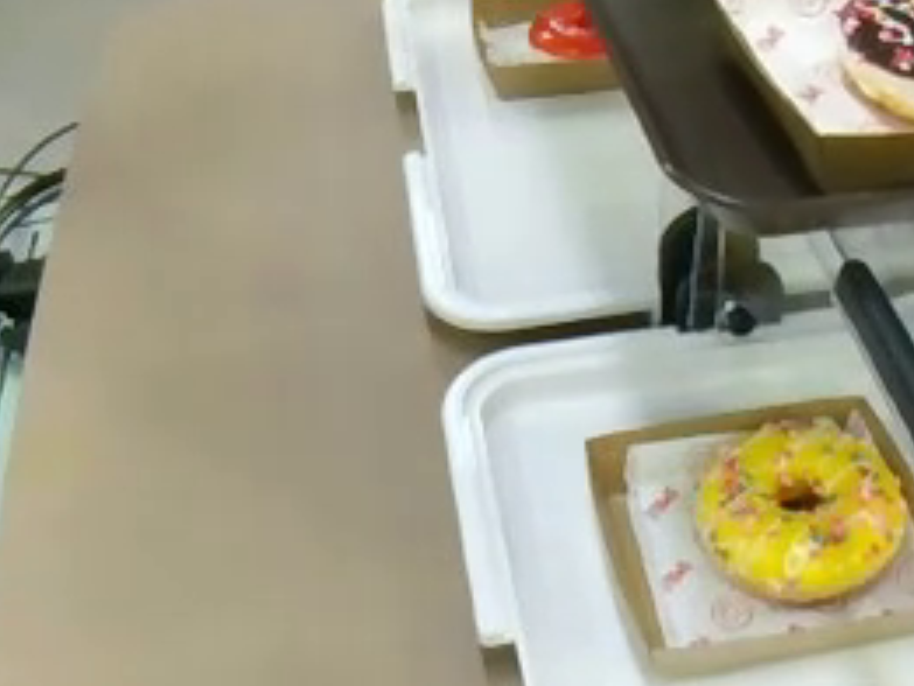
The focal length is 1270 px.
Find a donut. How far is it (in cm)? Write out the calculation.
Position in the image: (800, 505)
Edge pixels: (712, 558), (888, 470)
Span in the image = sqrt((888 - 712)**2 + (558 - 470)**2) = 197 px
True span ~ 9.2 cm
Depth = focal length * true span / span in the image = 1270 * 9.2 / 197 = 59.3 cm
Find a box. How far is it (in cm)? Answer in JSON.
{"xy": [604, 453], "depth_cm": 59.6}
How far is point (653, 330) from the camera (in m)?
0.653
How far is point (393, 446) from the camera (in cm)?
64.3
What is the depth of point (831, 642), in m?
0.537
